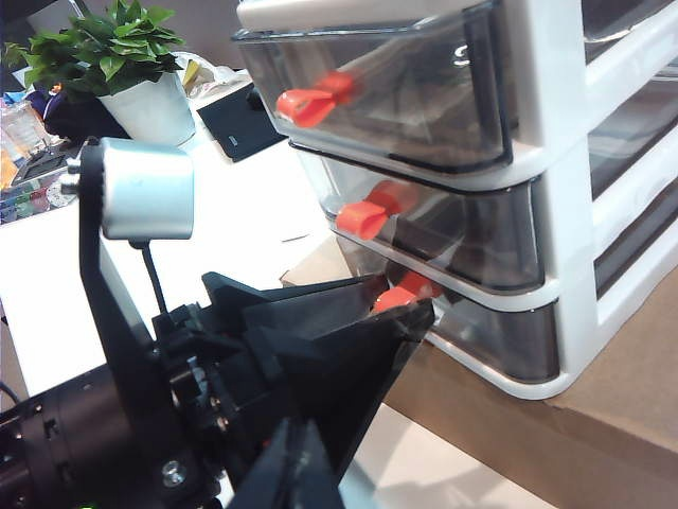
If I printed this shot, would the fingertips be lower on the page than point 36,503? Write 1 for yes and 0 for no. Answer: 0
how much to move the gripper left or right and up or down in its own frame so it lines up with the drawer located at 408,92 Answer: right by 26 mm and up by 48 mm
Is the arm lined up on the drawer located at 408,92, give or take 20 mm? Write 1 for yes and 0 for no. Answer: 0
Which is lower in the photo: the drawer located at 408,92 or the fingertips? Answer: the fingertips
